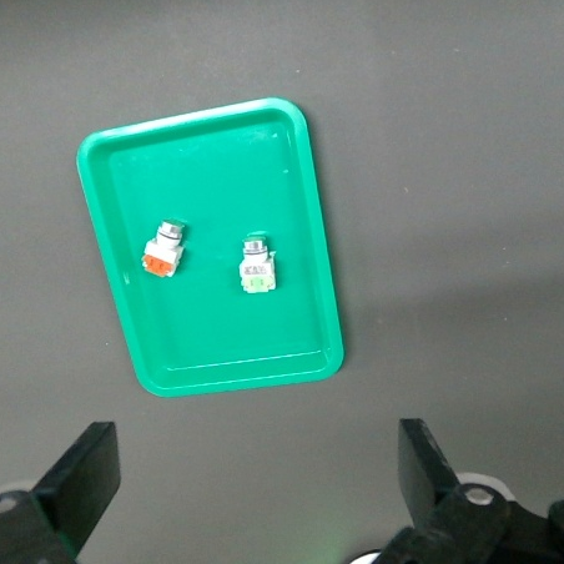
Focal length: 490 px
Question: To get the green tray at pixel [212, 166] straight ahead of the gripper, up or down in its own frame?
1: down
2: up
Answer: 2

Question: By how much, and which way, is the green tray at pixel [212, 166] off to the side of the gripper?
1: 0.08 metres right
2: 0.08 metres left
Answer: 2

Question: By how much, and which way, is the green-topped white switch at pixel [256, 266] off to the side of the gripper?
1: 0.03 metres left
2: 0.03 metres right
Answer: 1

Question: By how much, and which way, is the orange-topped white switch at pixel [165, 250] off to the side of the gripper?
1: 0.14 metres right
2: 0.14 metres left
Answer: 2

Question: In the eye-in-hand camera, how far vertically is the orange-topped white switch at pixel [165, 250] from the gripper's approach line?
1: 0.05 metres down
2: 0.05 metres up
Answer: 2

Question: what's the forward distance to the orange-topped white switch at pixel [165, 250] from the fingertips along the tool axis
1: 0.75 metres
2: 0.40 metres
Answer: 2

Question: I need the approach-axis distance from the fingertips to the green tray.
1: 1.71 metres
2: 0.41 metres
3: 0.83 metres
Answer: 2

